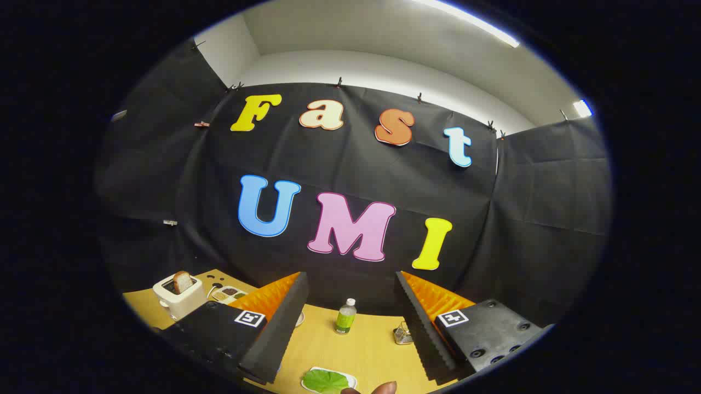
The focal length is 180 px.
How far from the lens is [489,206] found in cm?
85.6

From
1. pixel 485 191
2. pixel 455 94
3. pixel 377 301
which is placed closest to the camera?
pixel 377 301

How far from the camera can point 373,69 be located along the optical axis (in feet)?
3.167

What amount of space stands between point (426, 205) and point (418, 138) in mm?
424

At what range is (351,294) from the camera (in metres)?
0.770

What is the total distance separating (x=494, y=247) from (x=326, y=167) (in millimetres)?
1071

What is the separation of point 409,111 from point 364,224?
780 mm

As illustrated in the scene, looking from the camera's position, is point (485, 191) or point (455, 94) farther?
point (455, 94)

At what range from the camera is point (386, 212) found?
80.0 cm

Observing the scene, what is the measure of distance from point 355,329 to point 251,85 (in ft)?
5.883

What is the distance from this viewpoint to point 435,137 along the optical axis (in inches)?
34.91

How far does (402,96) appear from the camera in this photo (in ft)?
2.993

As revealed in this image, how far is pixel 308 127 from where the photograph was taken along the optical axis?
84.1 centimetres

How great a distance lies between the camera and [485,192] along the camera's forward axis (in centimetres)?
86.4

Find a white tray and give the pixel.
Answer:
(350, 378)

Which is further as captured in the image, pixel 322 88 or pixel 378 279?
pixel 322 88

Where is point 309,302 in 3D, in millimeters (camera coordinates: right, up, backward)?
(-232, -570, -760)

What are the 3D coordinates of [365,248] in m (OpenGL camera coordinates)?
(0.042, -0.229, -0.783)
